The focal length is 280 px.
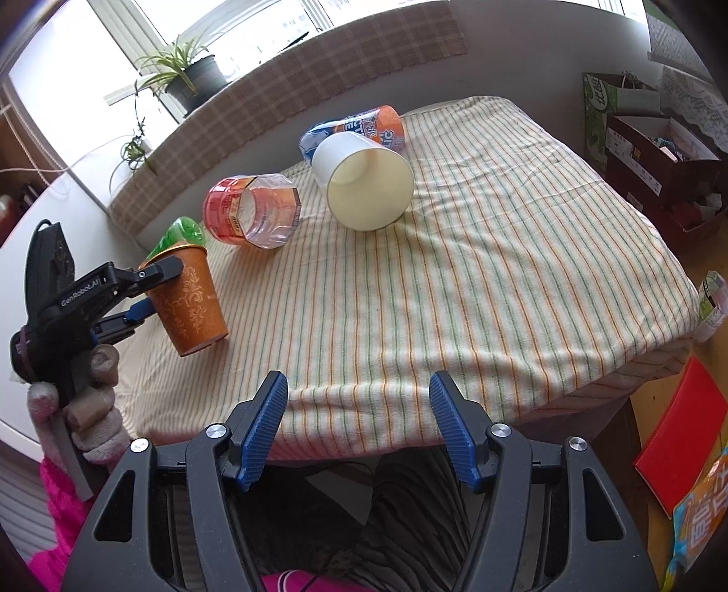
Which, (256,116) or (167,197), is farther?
(167,197)

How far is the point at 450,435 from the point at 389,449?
0.07 meters

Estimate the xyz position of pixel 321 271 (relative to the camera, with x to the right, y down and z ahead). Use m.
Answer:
(-0.032, -0.027, 0.237)

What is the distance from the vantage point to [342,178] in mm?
193

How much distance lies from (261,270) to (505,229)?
9.06 inches

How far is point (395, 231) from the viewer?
0.22 m

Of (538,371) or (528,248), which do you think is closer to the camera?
(538,371)

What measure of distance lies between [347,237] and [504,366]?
0.17 metres

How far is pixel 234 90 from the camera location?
0.37 meters

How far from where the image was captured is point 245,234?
0.805ft

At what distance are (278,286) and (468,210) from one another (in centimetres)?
17.8

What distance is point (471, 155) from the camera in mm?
238

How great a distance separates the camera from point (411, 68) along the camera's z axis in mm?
363

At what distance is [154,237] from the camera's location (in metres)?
0.61

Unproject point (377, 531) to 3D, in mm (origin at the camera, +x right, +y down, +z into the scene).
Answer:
(23, 286, 266)

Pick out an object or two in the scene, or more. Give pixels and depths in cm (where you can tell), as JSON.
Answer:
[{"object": "potted plant", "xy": [191, 78]}, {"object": "white cup", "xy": [364, 180], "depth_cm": 20.0}, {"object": "striped cloth", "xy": [455, 283], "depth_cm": 17.1}]

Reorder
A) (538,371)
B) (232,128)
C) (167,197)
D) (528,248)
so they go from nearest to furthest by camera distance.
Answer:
(538,371)
(528,248)
(232,128)
(167,197)

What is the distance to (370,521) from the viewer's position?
11.37 inches
